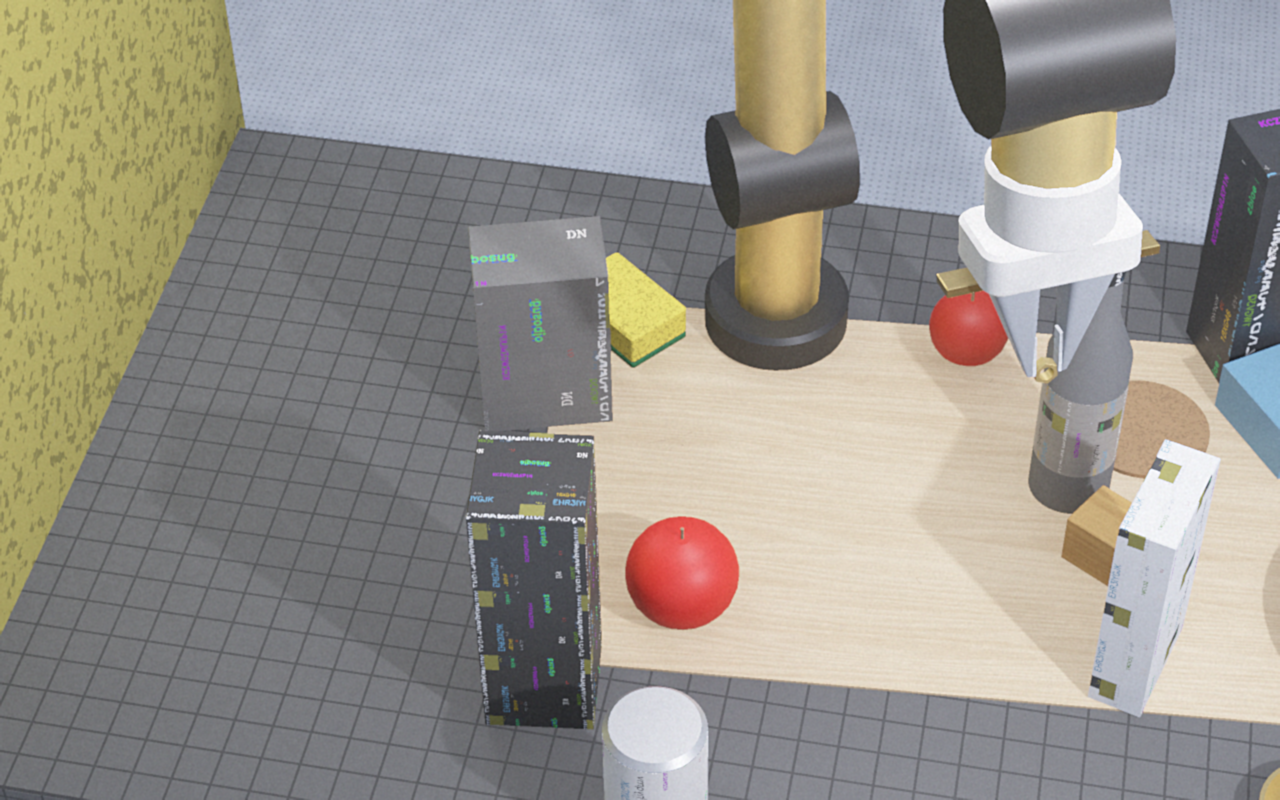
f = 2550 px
### From this vantage point, how far off is the sponge at (x=640, y=314)? Measure in centimetres. Write numbers in words.
one hundred ninety-six centimetres

### What distance is the bottle at (x=1083, y=411) from the camera at? Measure in centimetres. Write numbers in words.
one hundred seventy-eight centimetres

### How far back from the lens is the box at (x=542, y=323)? Measure in centimetres. Write numbers in words.
one hundred eighty-four centimetres

### Find which of the spot at (x=1220, y=245) and the spot at (x=1114, y=59) lies farther from the camera.
the spot at (x=1220, y=245)

### whats closer to the camera the spot at (x=1087, y=3) or the spot at (x=630, y=359)
the spot at (x=1087, y=3)

